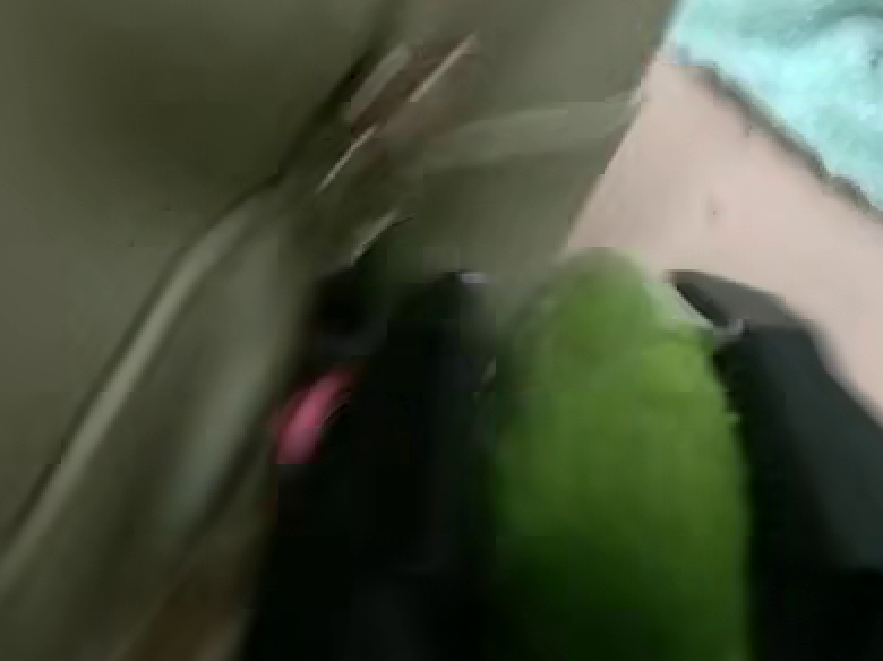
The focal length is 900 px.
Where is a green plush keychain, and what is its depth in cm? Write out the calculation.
Location: (614, 494)
Opposite edges: (492, 502), (746, 502)
Span in the image = 746 - 492 = 254 px
Actual span ~ 1.8 cm
Distance from the camera = focal length * actual span / span in the image = 900 * 1.8 / 254 = 6.4 cm
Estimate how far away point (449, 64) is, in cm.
8.6
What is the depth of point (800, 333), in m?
0.07
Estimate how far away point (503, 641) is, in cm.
6.2
